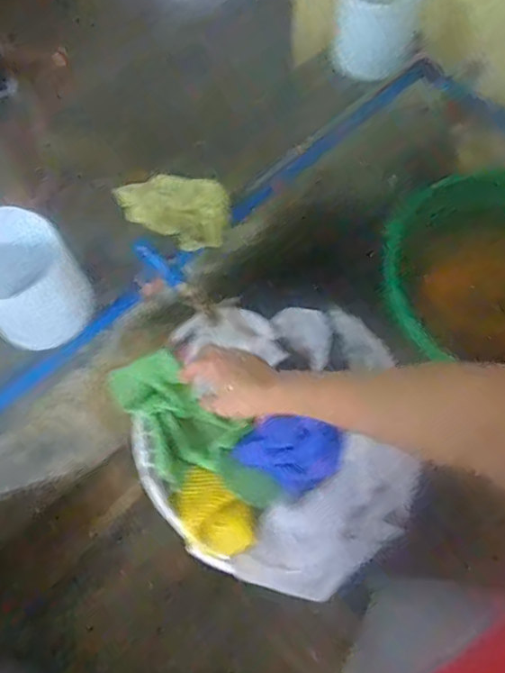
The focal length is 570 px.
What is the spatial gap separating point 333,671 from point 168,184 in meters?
1.072

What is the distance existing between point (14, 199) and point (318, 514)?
140.7 cm

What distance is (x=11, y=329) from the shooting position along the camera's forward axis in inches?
32.41

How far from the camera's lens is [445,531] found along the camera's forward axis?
2.675 feet

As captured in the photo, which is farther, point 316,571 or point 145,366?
point 145,366

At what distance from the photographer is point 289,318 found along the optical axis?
96.9 centimetres

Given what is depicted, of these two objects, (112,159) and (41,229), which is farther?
(112,159)

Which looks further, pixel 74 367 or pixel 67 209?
pixel 67 209

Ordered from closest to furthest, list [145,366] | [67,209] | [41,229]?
[41,229] → [145,366] → [67,209]

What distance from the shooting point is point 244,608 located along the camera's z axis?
1344 millimetres

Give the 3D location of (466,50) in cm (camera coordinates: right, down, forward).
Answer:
(43.8, -58.7, 114.5)

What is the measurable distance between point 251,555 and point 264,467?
0.125 meters

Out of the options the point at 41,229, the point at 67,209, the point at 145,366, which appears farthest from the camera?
the point at 67,209

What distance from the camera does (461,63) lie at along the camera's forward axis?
1.171 meters

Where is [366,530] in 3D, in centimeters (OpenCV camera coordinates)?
(16.3, 27.6, 84.3)

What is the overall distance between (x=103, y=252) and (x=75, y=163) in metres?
0.301

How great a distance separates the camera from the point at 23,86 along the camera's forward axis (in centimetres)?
158.8

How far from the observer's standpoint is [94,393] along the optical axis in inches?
43.13

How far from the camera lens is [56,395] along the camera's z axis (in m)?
1.108

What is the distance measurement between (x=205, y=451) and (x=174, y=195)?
16.80 inches

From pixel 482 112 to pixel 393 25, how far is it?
24.4 centimetres

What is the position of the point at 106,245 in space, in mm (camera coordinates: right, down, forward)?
(-489, -305, 1885)

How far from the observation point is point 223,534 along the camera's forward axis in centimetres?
85.8
